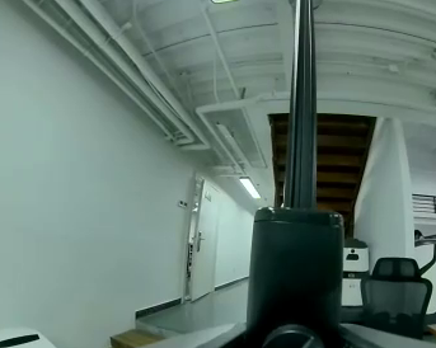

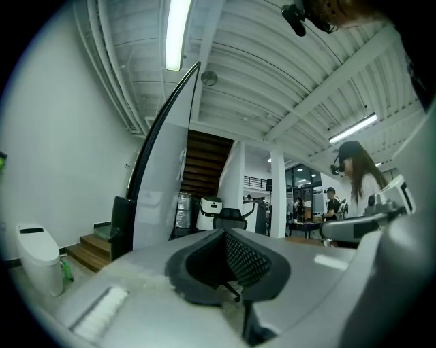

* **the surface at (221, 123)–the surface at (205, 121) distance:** 0.3 metres
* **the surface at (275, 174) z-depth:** 2.2 metres
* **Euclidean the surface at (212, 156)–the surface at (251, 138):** 1.1 metres
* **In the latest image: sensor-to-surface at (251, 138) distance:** 2.1 metres
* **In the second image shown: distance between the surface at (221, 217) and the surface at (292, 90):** 2.3 metres
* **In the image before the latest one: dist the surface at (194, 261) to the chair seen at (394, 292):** 2.8 metres
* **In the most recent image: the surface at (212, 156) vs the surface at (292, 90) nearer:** the surface at (292, 90)
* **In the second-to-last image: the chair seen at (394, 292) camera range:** 0.7 metres
